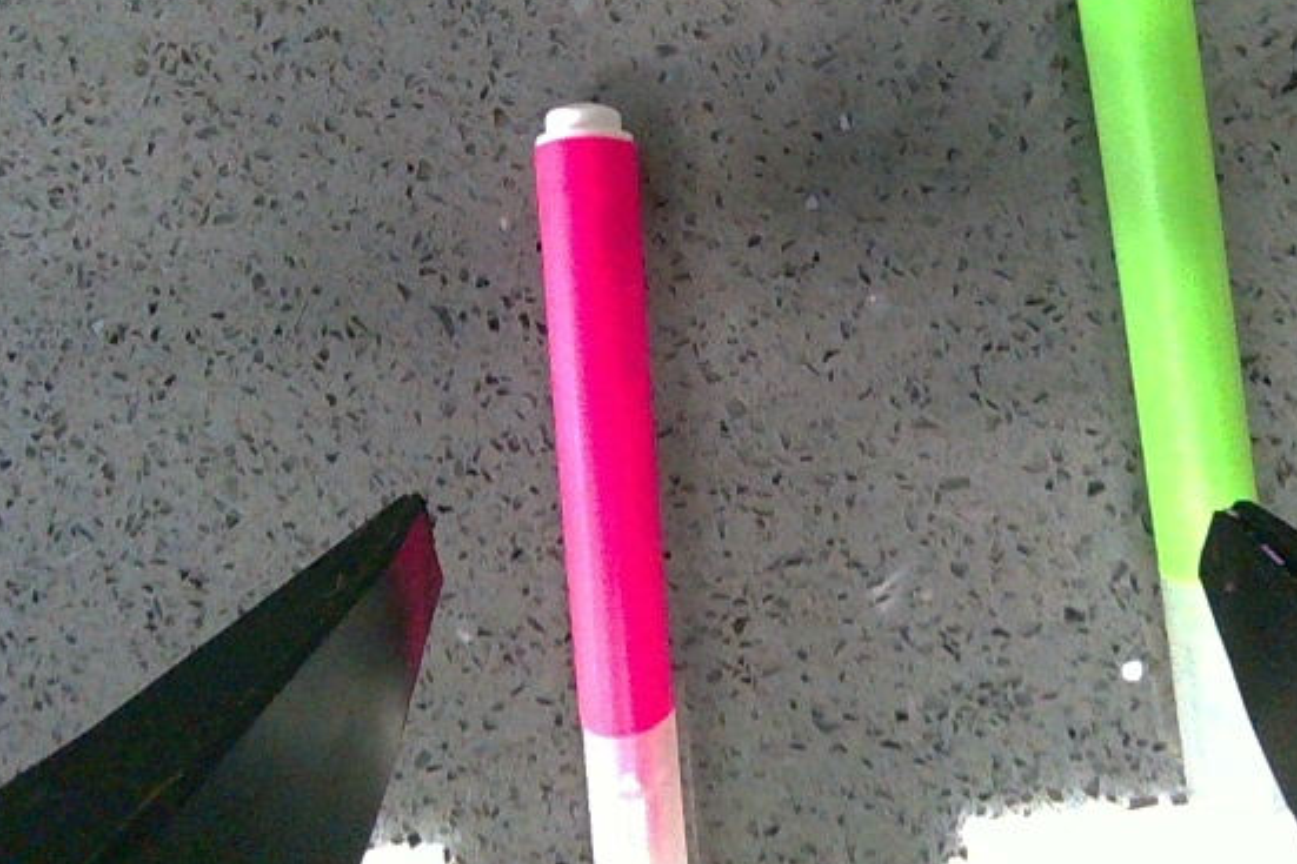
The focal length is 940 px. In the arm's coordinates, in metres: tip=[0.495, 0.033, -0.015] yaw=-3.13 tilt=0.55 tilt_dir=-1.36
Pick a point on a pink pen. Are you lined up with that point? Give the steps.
Pink pen: pixel (587, 154)
Where the gripper would land: (812, 464)
Offset right in the picture ≈ -0.033 m
Offset up in the picture ≈ 0.046 m
Picture right, in the arm's axes = (cos(yaw), sin(yaw)) = (cos(-3.13), sin(-3.13)) = (-1.000, -0.012)
Picture up, in the arm's axes = (-sin(yaw), cos(yaw)) = (0.012, -1.000)
Move = offset right × picture right + offset up × picture up = -0.033 × (-1.000, -0.012) + 0.046 × (0.012, -1.000) = (0.034, -0.046) m
New position = tip + move = (0.495, 0.033) + (0.034, -0.046) = (0.529, -0.013) m
Length of the move = √(0.034² + (-0.046)²) = 0.057 m
Lined up (within 0.02 m)? 0.057 ≥ 0.02, so no
